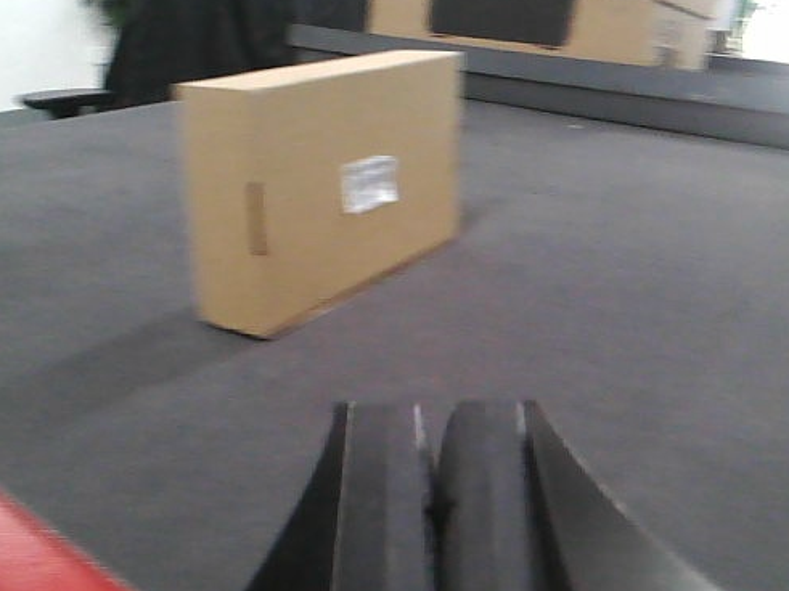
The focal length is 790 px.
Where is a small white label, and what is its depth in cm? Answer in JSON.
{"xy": [370, 182], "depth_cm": 51.5}
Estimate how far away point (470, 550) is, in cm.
8.8
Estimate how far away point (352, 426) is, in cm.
10.9
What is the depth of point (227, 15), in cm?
163.6
